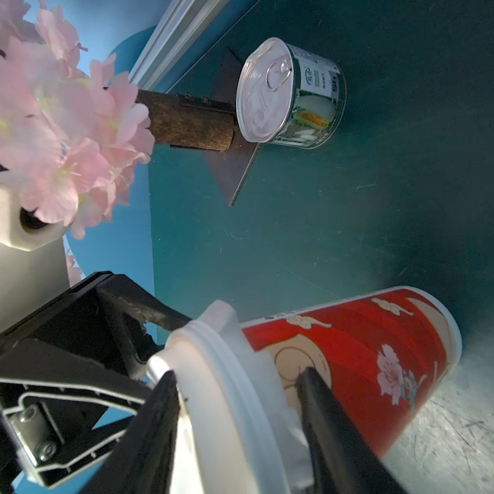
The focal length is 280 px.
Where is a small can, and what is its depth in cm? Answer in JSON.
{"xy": [292, 91], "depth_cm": 20.6}
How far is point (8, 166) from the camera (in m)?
0.112
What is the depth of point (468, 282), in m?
0.173
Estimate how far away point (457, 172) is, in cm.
17.4
